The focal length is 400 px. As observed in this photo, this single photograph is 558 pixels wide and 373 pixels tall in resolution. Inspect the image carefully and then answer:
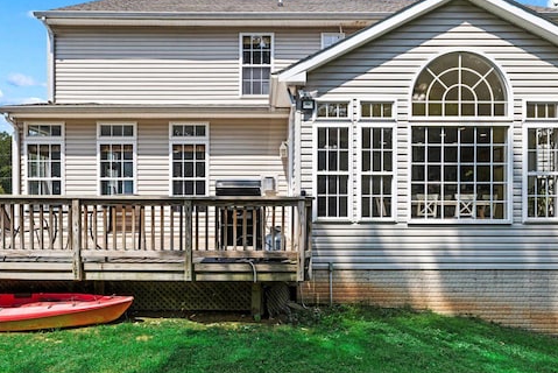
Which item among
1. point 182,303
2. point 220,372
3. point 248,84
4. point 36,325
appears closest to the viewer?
point 220,372

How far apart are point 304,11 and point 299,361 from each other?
9.29 m

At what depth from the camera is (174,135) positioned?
31.2ft

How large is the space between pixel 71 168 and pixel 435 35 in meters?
8.20

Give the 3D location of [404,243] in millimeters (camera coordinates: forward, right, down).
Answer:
(6433, 2067, 930)

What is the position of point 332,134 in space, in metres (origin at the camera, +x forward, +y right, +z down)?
(6.59, 0.89, -0.85)

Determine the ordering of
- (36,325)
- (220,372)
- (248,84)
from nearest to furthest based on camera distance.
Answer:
(220,372) → (36,325) → (248,84)

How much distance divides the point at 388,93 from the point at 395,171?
1.29m

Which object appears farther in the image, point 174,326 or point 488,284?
point 488,284

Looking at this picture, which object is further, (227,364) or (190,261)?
(190,261)

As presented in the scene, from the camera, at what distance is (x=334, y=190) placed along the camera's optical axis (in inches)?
256

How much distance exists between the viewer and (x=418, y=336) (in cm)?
521

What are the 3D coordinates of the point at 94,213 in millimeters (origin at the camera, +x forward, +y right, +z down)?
(5306, -2425, 367)

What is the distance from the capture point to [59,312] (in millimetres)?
5000

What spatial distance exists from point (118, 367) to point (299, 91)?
4.65 metres

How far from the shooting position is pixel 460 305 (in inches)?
254

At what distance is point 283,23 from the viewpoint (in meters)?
10.3

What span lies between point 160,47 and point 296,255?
7.63m

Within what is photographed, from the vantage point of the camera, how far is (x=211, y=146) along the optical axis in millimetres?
9513

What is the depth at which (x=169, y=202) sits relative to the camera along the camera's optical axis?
17.3 feet

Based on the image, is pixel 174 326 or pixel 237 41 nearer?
pixel 174 326

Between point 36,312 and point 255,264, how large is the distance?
109 inches

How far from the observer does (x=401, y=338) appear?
5.05 meters
